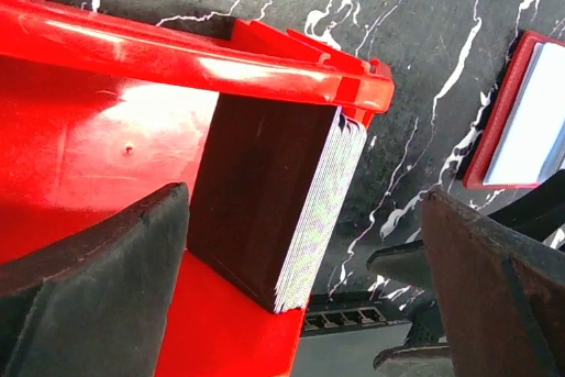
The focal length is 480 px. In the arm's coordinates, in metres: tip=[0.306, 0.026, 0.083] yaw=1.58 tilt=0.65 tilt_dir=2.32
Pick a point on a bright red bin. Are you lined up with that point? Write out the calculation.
Bright red bin: at (35, 101)
Where the gripper would land if it went straight down: (241, 134)
Gap right in the image ≈ -0.068 m
Gap up in the image ≈ 0.021 m
Image right, in the arm's axes = (cos(yaw), sin(yaw)) = (cos(1.58), sin(1.58)) = (-0.009, 1.000)
Image up, in the arm's axes = (-sin(yaw), cos(yaw)) = (-1.000, -0.009)
Move = gap right × image right + gap up × image up = -0.068 × (-0.009, 1.000) + 0.021 × (-1.000, -0.009) = (-0.020, -0.068) m
Goal = tip + move = (0.306, 0.026) + (-0.020, -0.068) = (0.286, -0.042) m
Length of the move = √((-0.020)² + (-0.068)²) = 0.071 m
Lined up (within 0.02 m)? 0.071 ≥ 0.02, so no
